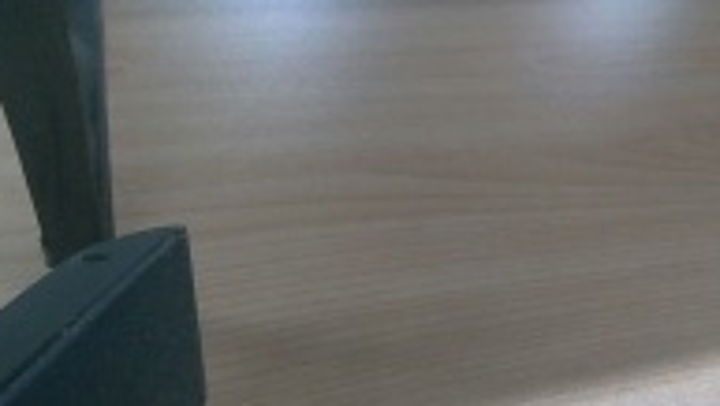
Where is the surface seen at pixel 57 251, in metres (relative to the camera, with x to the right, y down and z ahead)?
(-0.065, 0.011, 0.191)

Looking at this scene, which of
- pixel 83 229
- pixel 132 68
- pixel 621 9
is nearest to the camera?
pixel 83 229

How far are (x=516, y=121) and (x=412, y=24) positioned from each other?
0.071 meters

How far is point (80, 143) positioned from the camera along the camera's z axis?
17.3cm

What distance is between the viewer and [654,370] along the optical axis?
199mm

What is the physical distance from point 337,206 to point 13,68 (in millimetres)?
103

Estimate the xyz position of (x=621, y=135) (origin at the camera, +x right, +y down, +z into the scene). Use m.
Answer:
(0.092, -0.024, 0.275)

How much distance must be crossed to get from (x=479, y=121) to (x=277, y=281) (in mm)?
98

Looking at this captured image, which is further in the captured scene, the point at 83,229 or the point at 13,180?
the point at 13,180

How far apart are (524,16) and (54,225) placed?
216 mm

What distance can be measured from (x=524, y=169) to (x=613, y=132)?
0.144 ft

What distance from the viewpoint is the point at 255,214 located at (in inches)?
9.33

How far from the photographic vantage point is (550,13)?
339 mm

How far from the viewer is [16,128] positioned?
0.551 feet

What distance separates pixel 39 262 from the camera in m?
0.219

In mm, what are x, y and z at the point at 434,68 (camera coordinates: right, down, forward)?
(28, -50, 300)

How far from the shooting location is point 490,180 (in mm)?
253

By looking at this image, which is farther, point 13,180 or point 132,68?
point 132,68

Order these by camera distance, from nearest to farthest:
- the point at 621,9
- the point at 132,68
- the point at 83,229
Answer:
the point at 83,229 → the point at 132,68 → the point at 621,9

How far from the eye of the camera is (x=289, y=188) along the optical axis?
246 mm

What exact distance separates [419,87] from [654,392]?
140 millimetres

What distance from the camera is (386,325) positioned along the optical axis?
20.8 centimetres
